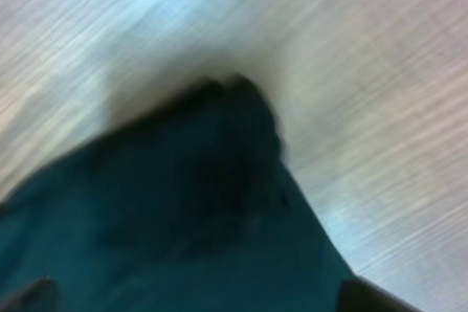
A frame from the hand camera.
end effector to the dark fabric at (164,223) axial: 11 centimeters
side shift to align with the dark fabric at (164,223): 2 centimeters to the left
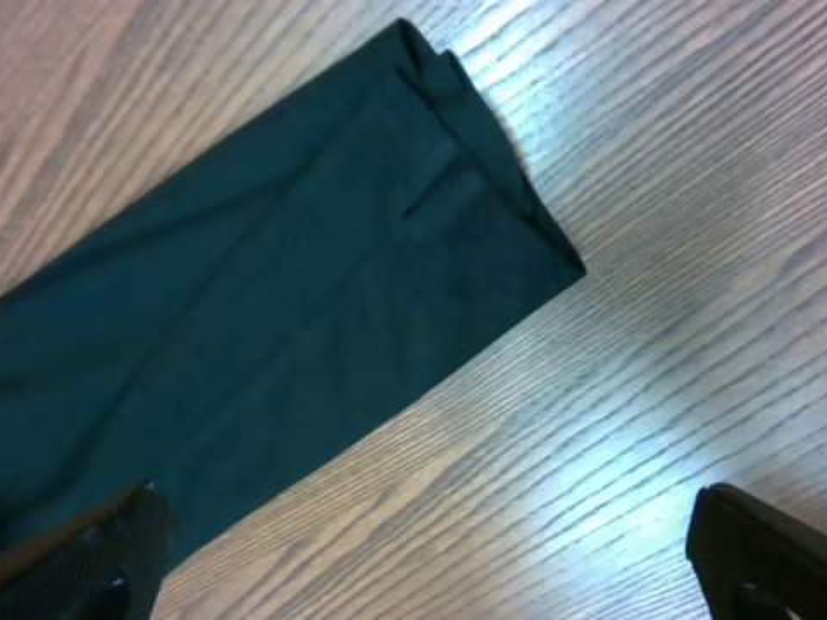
end effector to the dark fabric at (255,316) axial: 19 centimeters
side shift to align with the dark fabric at (255,316): 9 centimeters to the left
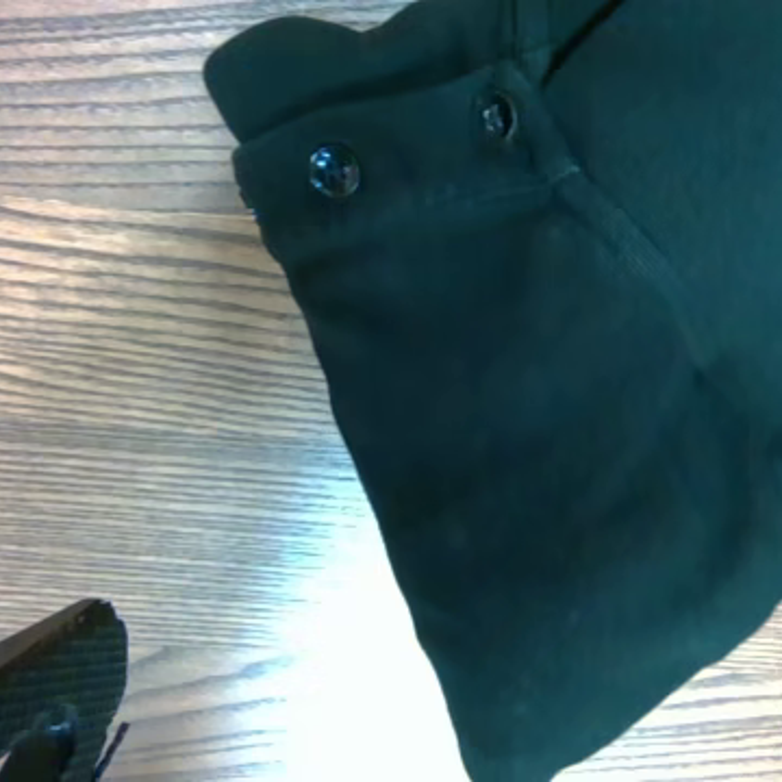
end effector to the dark fabric at (657,305) axial: 14 centimeters
side shift to align with the dark fabric at (657,305): 6 centimeters to the right
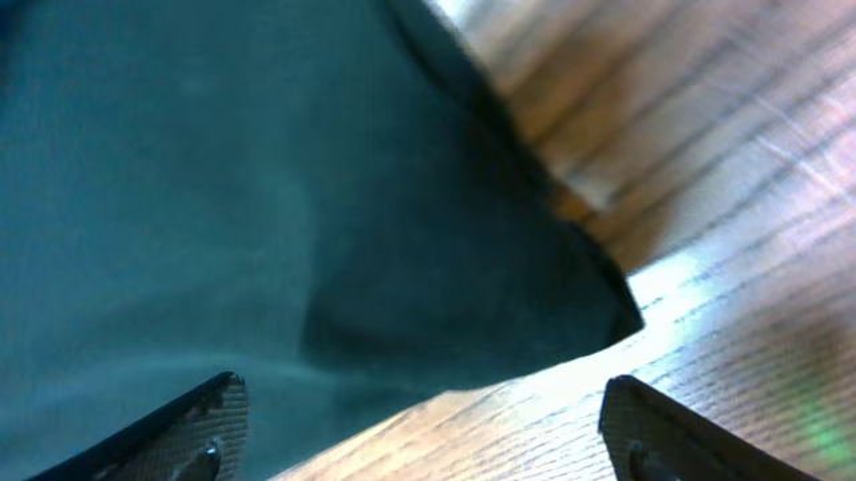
end effector to the dark fabric at (281,226) axial: 4 centimeters
side shift to align with the dark fabric at (281,226): 4 centimeters to the left
